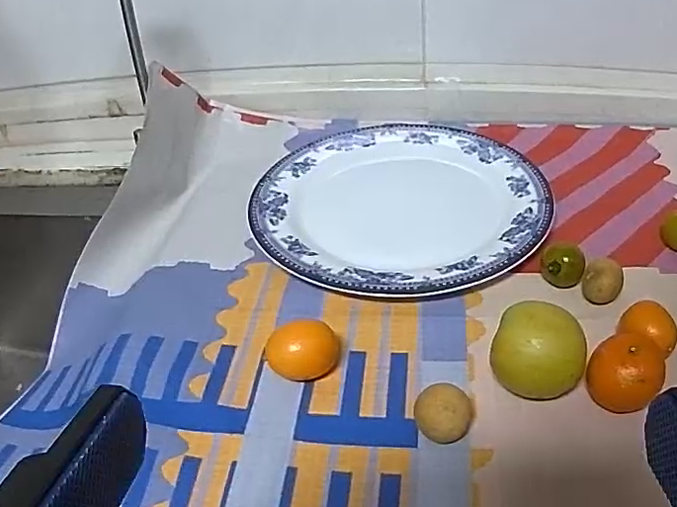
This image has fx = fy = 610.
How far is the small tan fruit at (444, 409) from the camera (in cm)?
29.5
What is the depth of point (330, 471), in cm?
27.0
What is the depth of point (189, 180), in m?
0.495
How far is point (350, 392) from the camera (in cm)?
31.1
